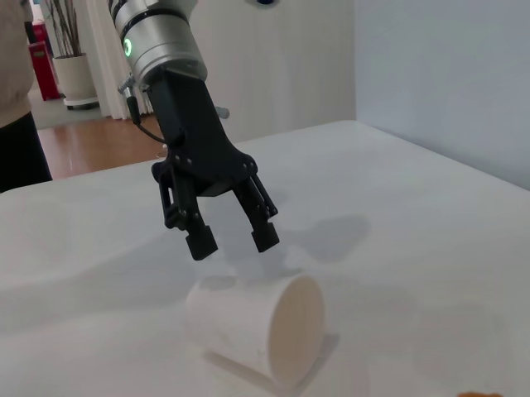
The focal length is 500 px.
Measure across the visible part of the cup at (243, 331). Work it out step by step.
Physical size ≈ 9.3 cm
Opposite edges: (195, 332), (324, 331)
Size in the image = √((324 − 195)² + (332 − 331)²) = 129 px
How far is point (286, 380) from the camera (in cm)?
32.6
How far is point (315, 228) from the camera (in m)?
0.544
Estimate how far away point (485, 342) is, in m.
0.364
